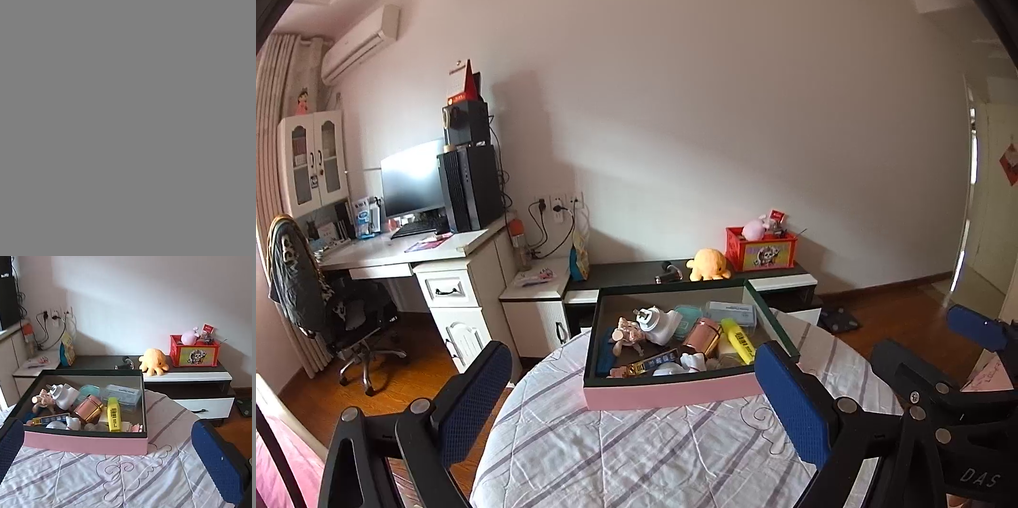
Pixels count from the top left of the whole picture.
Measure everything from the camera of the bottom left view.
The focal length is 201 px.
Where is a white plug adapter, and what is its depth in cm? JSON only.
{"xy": [63, 395], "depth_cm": 42.8}
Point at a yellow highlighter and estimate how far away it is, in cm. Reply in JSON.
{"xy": [114, 414], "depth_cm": 38.7}
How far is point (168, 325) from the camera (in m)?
1.406
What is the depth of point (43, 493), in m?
0.267
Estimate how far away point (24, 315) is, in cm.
149.1
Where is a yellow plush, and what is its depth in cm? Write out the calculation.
Position in the image: (153, 361)
Edges: (152, 348), (155, 375)
Size in the image = √((155 - 152)² + (375 - 348)²) = 27 px
Real size ≈ 17.1 cm
Depth = focal length × real size / size in the image = 201 × 17.1 / 27 = 127.3 cm
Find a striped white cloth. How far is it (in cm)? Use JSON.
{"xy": [97, 499], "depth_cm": 26.0}
